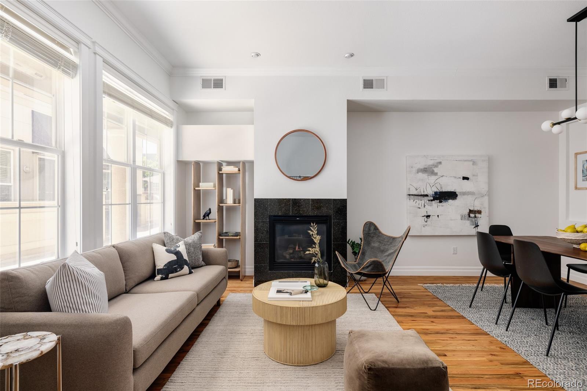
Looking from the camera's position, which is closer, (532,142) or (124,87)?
(124,87)

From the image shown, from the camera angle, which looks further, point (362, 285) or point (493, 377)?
point (362, 285)

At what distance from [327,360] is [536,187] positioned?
445cm

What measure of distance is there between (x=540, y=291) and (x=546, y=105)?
3.22 meters

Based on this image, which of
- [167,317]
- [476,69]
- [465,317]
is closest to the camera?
[167,317]

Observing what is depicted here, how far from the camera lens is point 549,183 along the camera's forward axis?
4.54m

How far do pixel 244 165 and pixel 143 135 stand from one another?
132cm

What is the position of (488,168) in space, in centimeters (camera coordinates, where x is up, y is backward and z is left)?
(41, -450, -296)

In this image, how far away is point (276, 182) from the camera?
13.1 ft

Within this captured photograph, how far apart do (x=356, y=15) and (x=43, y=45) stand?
8.34 feet

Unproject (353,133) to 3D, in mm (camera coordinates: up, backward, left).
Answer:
(961, -4570, -927)

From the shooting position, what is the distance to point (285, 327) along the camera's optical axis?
6.82 ft

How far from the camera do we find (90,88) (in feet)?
8.05

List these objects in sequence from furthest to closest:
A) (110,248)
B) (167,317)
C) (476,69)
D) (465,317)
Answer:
(476,69), (465,317), (110,248), (167,317)

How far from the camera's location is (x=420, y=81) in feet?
13.1

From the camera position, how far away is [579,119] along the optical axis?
109 inches

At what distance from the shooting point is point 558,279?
2604 millimetres

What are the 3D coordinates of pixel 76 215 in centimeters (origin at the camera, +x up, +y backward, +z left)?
(-15, -231, 170)

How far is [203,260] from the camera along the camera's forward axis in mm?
3354

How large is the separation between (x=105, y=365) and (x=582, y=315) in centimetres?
399

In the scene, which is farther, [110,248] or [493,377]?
[110,248]

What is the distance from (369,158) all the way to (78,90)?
364 cm

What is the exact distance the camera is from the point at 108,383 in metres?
1.37
